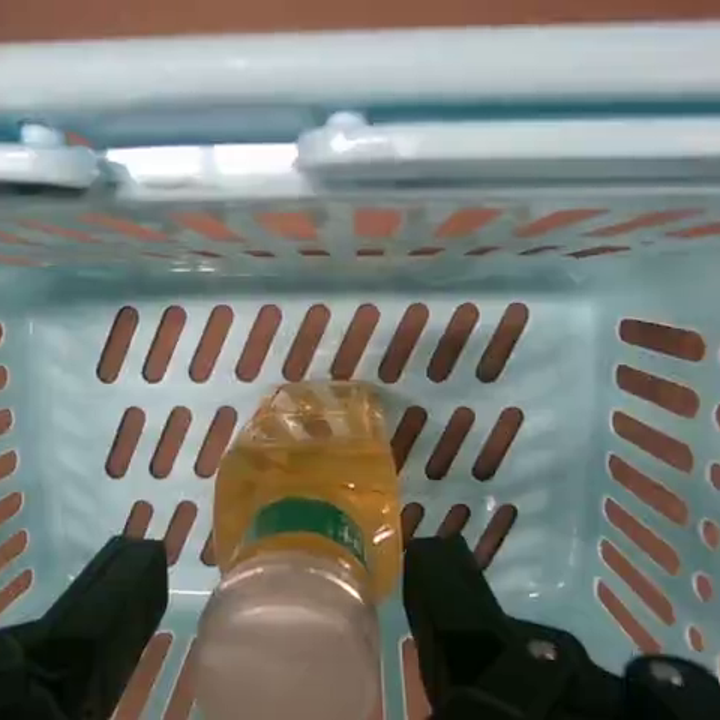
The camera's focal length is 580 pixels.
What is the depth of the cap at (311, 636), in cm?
12.0
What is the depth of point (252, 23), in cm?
24.1
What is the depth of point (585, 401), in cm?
25.7
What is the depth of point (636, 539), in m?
0.225
